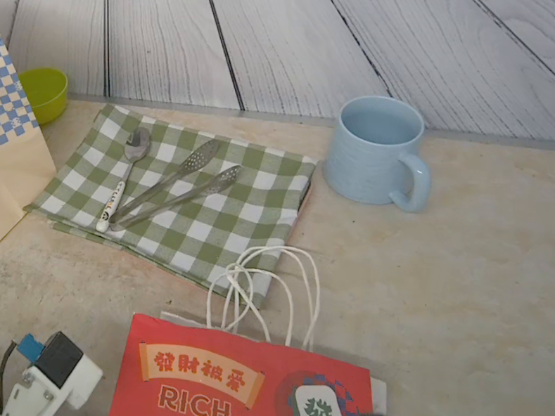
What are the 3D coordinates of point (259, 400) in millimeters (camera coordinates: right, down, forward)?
(-21, 148, 424)

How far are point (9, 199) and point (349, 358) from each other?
40.7 cm

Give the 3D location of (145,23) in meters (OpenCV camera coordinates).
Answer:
(-0.186, -0.247, 0.643)

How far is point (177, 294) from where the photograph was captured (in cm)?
50.3

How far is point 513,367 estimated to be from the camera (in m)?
0.507

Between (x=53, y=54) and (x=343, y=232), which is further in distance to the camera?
(x=53, y=54)

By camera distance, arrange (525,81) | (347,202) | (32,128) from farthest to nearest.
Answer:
(525,81)
(347,202)
(32,128)

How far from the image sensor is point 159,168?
59.4cm

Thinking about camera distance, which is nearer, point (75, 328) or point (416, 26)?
point (75, 328)

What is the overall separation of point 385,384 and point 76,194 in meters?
0.380

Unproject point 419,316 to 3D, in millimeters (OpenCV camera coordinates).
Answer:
(121, 92, 523)

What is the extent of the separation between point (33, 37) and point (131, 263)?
415 mm

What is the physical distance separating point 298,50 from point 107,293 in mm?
381

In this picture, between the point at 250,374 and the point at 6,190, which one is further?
the point at 6,190

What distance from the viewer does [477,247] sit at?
1.908ft

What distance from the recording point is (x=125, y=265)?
51.7cm

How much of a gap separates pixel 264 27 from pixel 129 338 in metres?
0.412

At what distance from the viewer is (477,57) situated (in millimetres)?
637

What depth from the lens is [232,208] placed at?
1.849 feet

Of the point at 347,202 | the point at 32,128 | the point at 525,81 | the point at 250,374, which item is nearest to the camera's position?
the point at 250,374

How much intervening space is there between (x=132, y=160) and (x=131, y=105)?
14.1cm

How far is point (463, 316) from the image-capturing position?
0.530 m

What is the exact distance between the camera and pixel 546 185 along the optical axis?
0.642 m
